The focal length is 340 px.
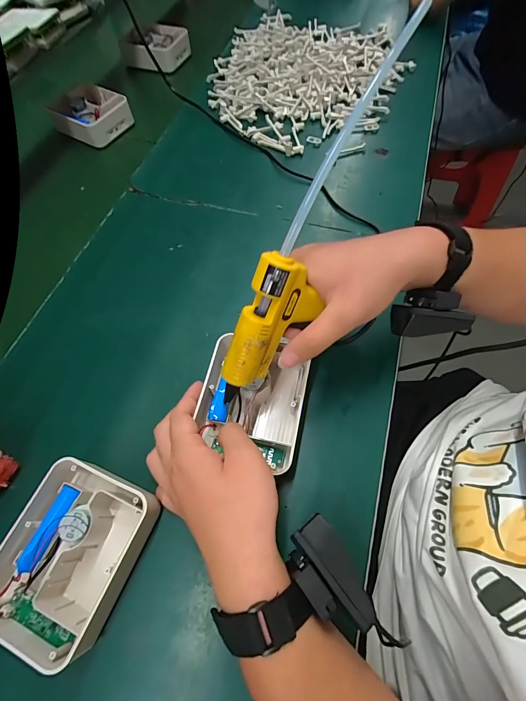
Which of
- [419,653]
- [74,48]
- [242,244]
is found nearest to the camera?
[419,653]

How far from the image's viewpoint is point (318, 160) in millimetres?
547

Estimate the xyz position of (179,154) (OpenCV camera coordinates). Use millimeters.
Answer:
(-137, -321, 548)

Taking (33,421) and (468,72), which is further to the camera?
(468,72)

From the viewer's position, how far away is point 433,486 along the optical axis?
355mm

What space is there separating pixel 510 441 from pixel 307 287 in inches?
10.29

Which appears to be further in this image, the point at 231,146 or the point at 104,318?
the point at 231,146

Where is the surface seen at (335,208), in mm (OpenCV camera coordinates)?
(104, -204, 480)

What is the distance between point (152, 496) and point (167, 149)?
0.531m

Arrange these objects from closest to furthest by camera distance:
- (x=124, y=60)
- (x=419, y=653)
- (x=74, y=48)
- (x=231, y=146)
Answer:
(x=419, y=653) → (x=231, y=146) → (x=124, y=60) → (x=74, y=48)

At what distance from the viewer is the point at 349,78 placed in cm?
61.9

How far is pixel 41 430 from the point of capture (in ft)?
1.170

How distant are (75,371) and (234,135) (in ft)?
1.528

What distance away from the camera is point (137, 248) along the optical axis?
47.1 cm

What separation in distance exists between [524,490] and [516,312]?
0.178 m

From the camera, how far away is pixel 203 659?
26.3 centimetres

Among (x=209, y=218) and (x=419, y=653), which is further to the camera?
(x=209, y=218)

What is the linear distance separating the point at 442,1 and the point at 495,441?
92.5 centimetres

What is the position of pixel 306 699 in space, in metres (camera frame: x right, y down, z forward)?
(0.025, 0.204, 0.196)

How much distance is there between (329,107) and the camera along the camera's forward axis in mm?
587

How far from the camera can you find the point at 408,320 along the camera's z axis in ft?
0.969

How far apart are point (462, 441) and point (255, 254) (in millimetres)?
337

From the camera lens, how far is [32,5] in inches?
31.60
